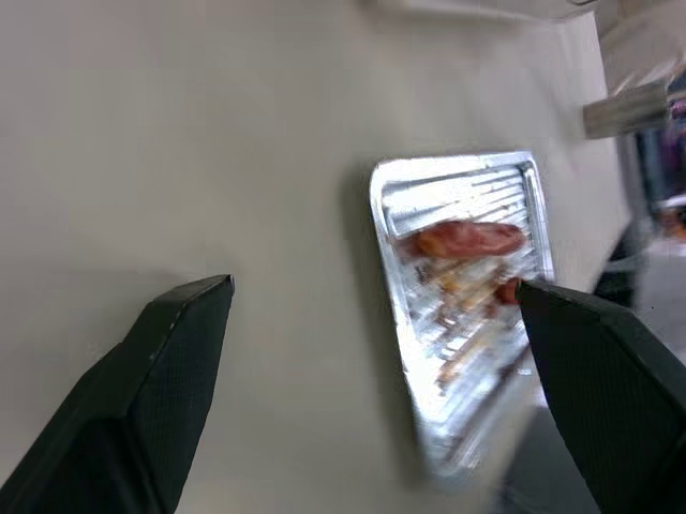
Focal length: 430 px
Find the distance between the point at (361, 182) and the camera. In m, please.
0.150 metres
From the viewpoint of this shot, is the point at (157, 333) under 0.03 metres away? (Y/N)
N
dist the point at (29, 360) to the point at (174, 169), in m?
0.049 metres
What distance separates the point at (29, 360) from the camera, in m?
0.076 metres
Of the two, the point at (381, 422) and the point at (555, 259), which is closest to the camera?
the point at (381, 422)
